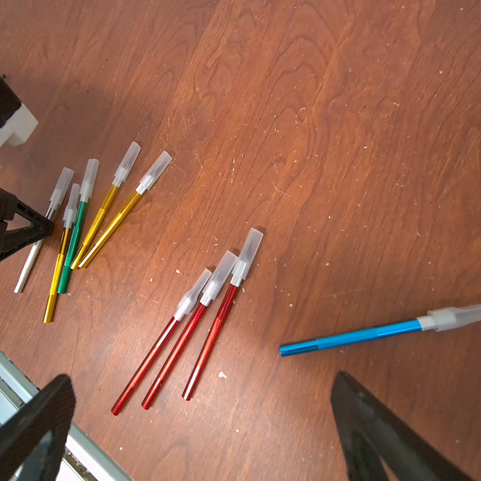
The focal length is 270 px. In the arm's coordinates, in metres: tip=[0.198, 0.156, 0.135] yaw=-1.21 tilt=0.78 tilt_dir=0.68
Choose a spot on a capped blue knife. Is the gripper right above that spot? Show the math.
Capped blue knife: pixel (351, 335)
Where the gripper would land: (252, 348)
Error right in the picture ≈ 0.072 m
Error up in the picture ≈ 0.011 m
Picture right, in the arm's axes = (cos(yaw), sin(yaw)) = (cos(-1.21), sin(-1.21)) = (0.353, -0.936)
Picture up, in the arm's axes = (-sin(yaw), cos(yaw)) = (0.936, 0.353)
Move = error right × picture right + error up × picture up = 0.072 × (0.353, -0.936) + 0.011 × (0.936, 0.353) = (0.036, -0.064) m
New position = tip + move = (0.198, 0.156) + (0.036, -0.064) = (0.234, 0.092) m
Length of the move = √(0.036² + (-0.064)²) = 0.073 m
Lined up (within 0.02 m)? 0.073 ≥ 0.02, so no
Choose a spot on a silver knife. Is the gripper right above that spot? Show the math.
Silver knife: pixel (31, 261)
Where the gripper would land: (252, 348)
Error right in the picture ≈ -0.236 m
Error up in the picture ≈ 0.076 m
Picture right, in the arm's axes = (cos(yaw), sin(yaw)) = (cos(-1.21), sin(-1.21)) = (0.353, -0.936)
Picture up, in the arm's axes = (-sin(yaw), cos(yaw)) = (0.936, 0.353)
Move = error right × picture right + error up × picture up = -0.236 × (0.353, -0.936) + 0.076 × (0.936, 0.353) = (-0.012, 0.248) m
New position = tip + move = (0.198, 0.156) + (-0.012, 0.248) = (0.186, 0.404) m
Length of the move = √((-0.012)² + 0.248²) = 0.248 m
Lined up (within 0.02 m)? 0.248 ≥ 0.02, so no
